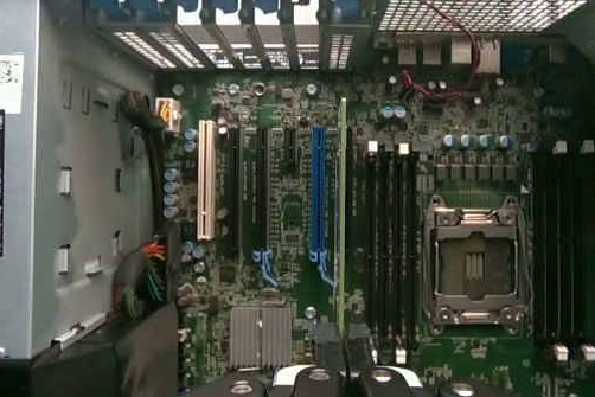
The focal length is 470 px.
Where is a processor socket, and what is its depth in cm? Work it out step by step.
Location: (473, 274)
Edge pixels: (474, 324), (477, 210)
Size in pixels = √((477 - 474)² + (324 - 210)²) = 114 px
Physical size ≈ 8.4 cm
Distance = focal length × physical size / size in pixels = 470 × 8.4 / 114 = 34.6 cm
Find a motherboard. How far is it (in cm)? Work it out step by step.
Location: (415, 206)
Edge pixels: (181, 240), (593, 233)
Size in pixels = √((593 - 181)² + (240 - 233)²) = 412 px
Physical size ≈ 30.7 cm
Distance = focal length × physical size / size in pixels = 470 × 30.7 / 412 = 35.0 cm
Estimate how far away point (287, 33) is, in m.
0.261
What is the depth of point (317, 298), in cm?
34.7
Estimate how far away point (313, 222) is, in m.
0.341
